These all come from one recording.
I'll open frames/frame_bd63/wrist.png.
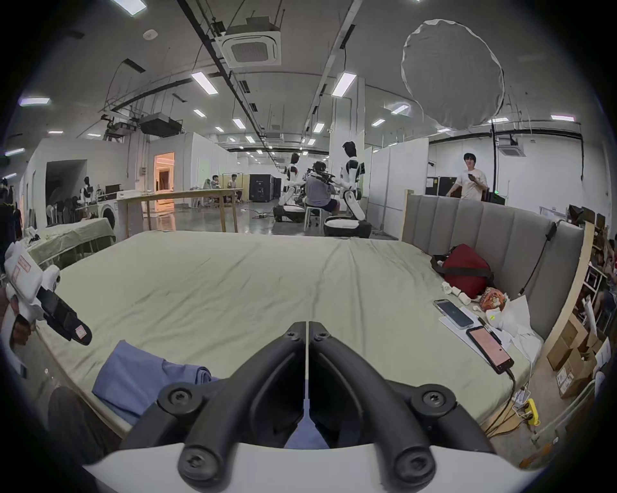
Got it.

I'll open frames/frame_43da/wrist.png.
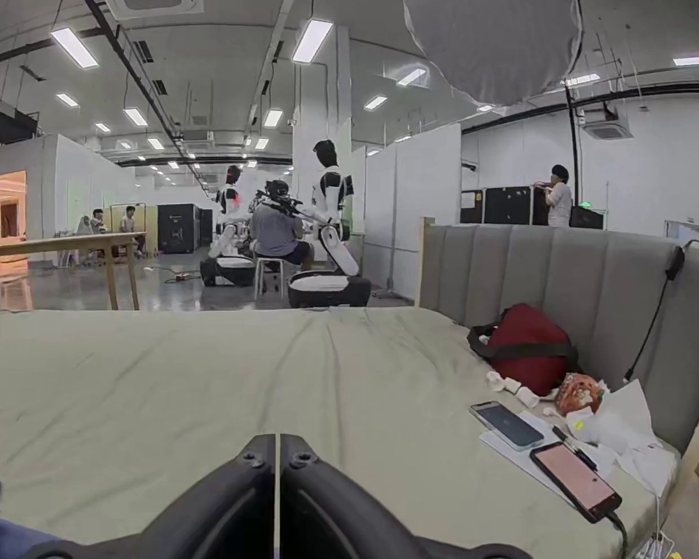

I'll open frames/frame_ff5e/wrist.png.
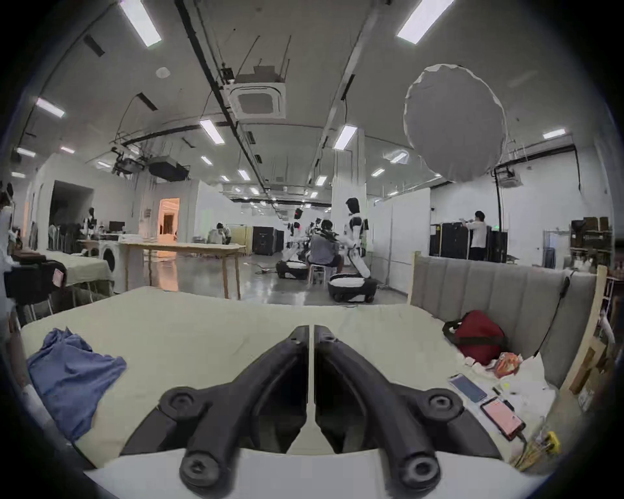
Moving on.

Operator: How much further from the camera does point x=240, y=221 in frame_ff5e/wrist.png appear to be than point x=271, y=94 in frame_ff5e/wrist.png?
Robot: Approx. 5.19 m
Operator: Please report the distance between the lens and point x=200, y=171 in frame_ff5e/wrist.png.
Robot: Approx. 6.42 m
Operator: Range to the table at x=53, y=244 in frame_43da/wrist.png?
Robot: Approx. 1.35 m
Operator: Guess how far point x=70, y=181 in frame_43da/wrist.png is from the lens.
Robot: Approx. 4.91 m
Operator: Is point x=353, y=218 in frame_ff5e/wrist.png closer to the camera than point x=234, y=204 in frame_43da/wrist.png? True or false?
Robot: True
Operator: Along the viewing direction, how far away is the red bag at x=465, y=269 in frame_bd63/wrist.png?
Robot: Approx. 0.50 m
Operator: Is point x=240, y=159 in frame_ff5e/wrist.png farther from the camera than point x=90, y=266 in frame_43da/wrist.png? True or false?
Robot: True
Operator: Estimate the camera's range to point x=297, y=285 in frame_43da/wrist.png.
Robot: Approx. 2.66 m
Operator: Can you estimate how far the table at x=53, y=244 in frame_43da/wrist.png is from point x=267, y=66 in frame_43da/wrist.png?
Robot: Approx. 5.86 m
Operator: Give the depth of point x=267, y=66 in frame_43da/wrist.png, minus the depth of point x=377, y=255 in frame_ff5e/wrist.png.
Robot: 1.70 m
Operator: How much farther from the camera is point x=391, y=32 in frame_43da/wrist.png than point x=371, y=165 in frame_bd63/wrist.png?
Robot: 1.58 m
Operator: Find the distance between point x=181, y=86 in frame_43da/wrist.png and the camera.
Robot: Approx. 6.11 m
